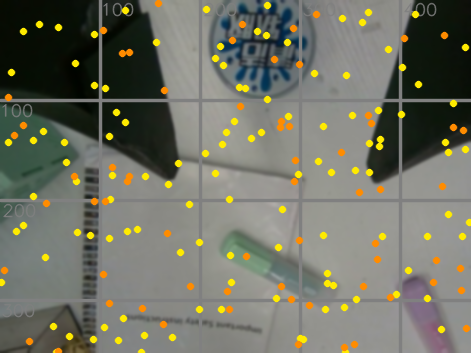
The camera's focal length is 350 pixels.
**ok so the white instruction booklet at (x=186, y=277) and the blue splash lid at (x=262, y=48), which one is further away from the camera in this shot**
the white instruction booklet

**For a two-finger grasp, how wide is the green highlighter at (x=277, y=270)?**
around 2.2 cm

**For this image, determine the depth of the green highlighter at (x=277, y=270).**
around 31.5 cm

